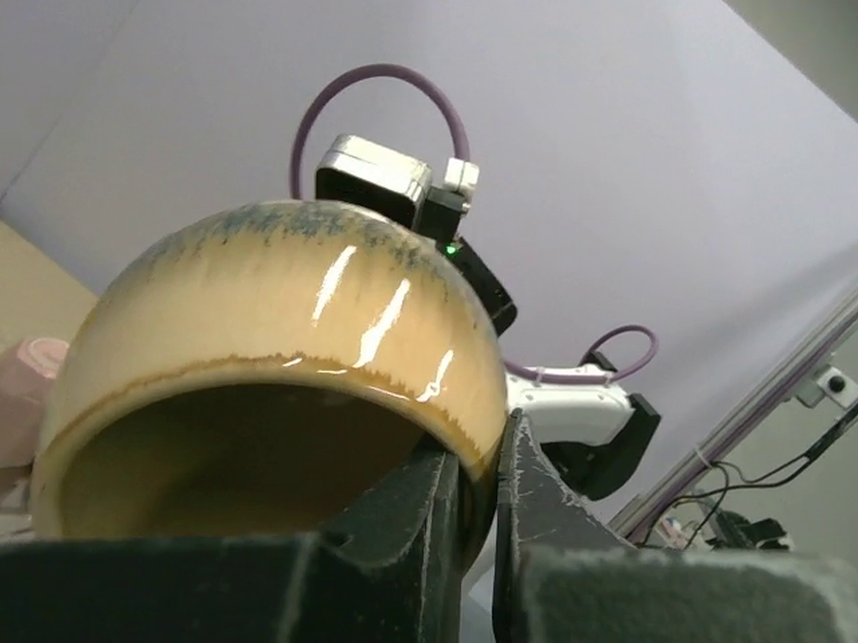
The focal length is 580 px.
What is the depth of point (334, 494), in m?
0.16
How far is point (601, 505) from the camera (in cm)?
88.4
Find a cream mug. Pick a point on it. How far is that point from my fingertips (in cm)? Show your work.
Where the fingertips would meet: at (482, 421), depth: about 14.8 cm
Cream mug: at (284, 347), depth: about 9.8 cm
Forward = object depth - fingertip depth = 9.8 - 14.8 = -5.0 cm
Right of the fingertips: about -3.1 cm
Down from the fingertips: about -2.1 cm
Total distance = sqrt(forward^2 + right^2 + down^2) = sqrt((-5.0)^2 + (-3.1)^2 + (-2.1)^2) = 6.2 cm
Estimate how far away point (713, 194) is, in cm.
81.4
